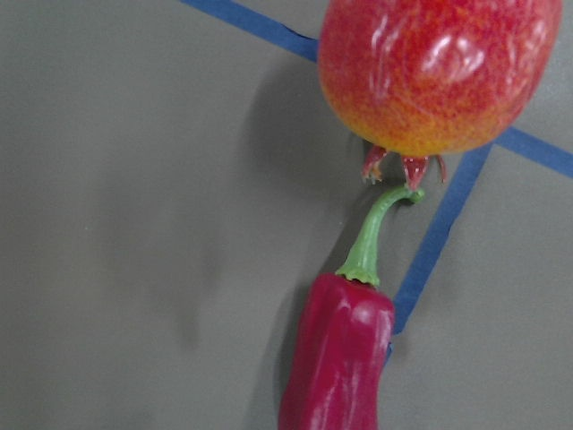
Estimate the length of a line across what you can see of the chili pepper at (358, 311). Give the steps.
True size ≈ 3.5 cm
Edges: (306, 301), (393, 318)
Size in pixels = √((393 - 306)² + (318 - 301)²) = 89 px
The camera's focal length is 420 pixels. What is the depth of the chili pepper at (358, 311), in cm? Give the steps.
Depth = focal length · true size / size in pixels = 420 · 3.5 / 89 = 16.5 cm
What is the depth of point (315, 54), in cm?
18.9
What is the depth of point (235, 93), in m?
0.191
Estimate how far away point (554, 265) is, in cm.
18.3
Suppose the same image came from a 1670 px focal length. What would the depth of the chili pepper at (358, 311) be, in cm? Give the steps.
Depth = focal length · true size / size in pixels = 1670 · 3.5 / 89 = 65.7 cm
